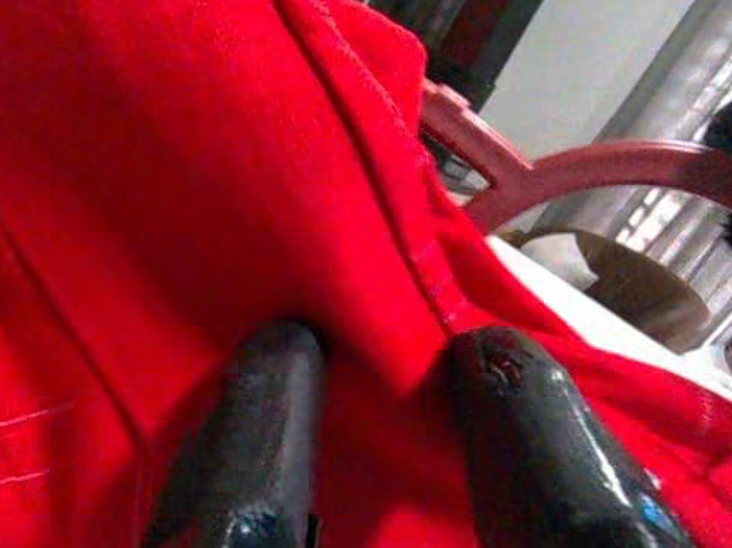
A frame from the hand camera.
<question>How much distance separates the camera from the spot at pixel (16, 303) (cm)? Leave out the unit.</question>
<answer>9.9</answer>
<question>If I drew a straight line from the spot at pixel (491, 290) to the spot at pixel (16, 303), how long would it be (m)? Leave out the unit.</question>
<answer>0.085</answer>
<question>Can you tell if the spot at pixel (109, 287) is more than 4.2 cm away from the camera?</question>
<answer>yes</answer>
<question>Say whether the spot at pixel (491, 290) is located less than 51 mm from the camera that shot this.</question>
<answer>no</answer>
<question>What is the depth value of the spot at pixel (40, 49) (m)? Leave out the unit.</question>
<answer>0.088</answer>
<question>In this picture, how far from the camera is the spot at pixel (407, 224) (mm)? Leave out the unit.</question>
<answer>97</answer>
